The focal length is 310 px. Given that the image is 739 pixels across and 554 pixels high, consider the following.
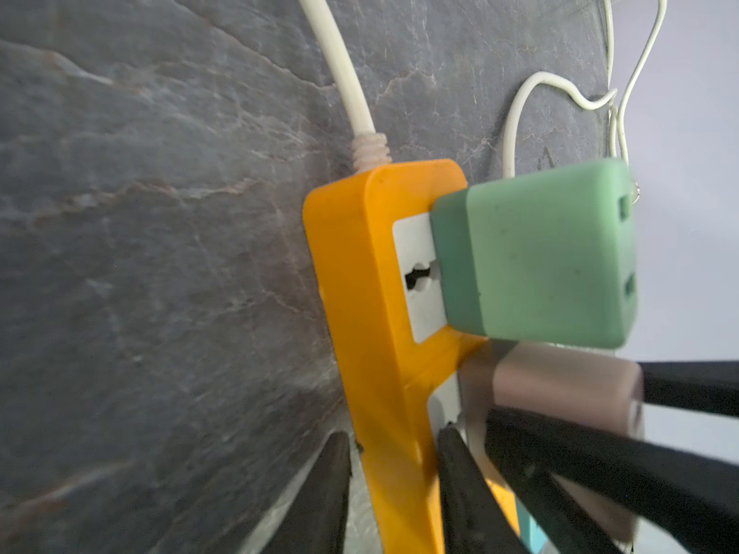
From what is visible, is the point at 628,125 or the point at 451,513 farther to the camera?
the point at 628,125

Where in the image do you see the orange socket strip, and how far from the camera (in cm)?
(370, 307), 8.7 cm

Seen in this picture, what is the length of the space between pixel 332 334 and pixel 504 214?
0.203ft

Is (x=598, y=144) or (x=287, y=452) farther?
(x=598, y=144)

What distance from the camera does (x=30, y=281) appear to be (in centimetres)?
6.4

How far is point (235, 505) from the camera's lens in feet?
0.286

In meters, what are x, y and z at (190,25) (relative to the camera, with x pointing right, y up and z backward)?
(-0.045, 0.060, -0.081)

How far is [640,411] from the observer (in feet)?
0.262

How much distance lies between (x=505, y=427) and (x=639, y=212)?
1.610 ft

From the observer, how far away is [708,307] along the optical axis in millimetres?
371

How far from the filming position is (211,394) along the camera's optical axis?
84 millimetres

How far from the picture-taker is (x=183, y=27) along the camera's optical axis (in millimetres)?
80

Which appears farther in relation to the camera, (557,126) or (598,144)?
(598,144)

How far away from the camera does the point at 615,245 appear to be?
0.063m

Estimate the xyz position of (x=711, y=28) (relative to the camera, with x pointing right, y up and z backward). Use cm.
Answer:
(43.7, 29.7, -36.8)

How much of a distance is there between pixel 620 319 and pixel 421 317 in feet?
0.155

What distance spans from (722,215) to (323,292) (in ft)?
1.739

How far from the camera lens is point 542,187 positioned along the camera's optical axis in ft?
0.229
